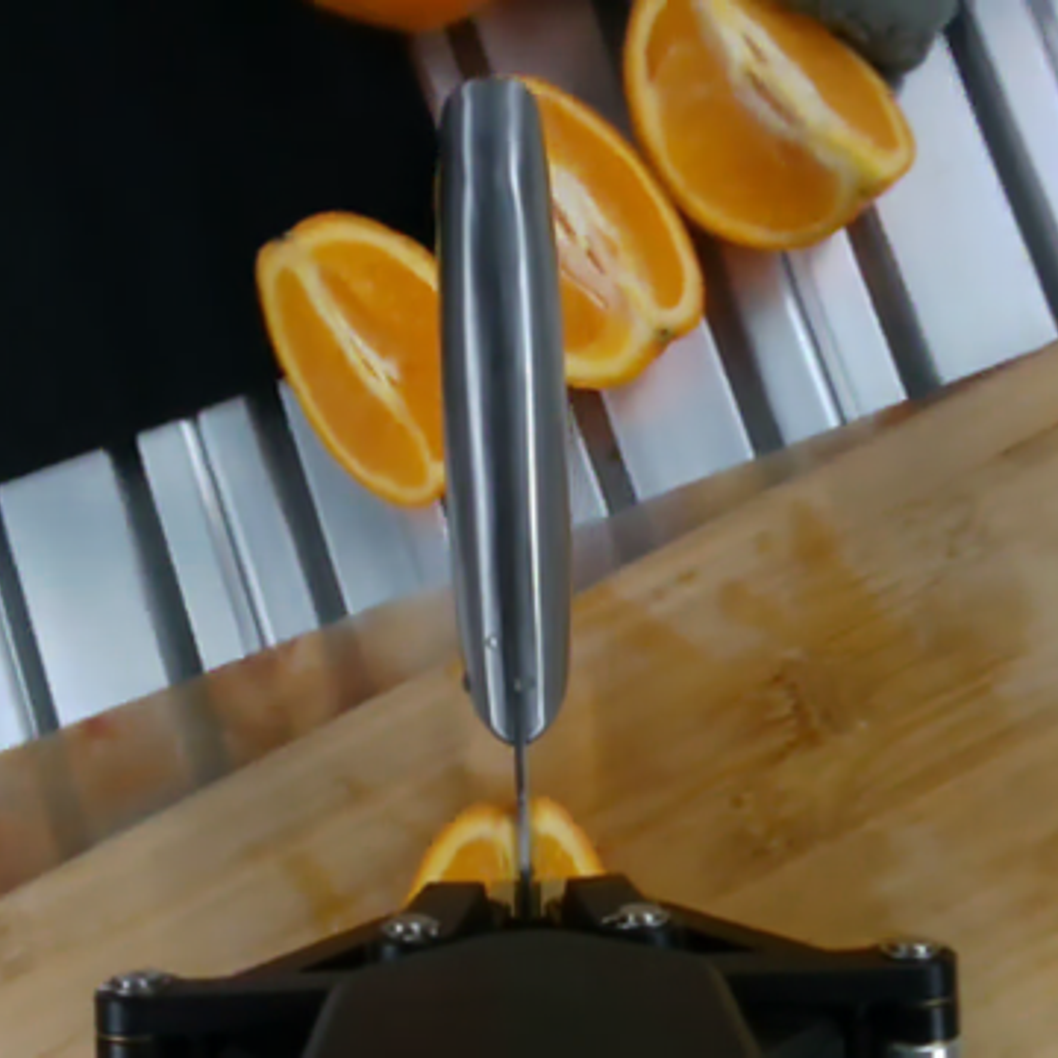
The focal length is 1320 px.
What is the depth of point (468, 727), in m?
0.319
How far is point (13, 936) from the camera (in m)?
0.323
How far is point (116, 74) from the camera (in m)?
0.361
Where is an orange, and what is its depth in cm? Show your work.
Location: (765, 107)
Edge pixels: (636, 124), (906, 124)
Apparent span = 906 − 636 = 270 px
Actual span ≈ 6.5 cm
Depth = focal length × actual span / apparent span = 1320 × 6.5 / 270 = 31.8 cm
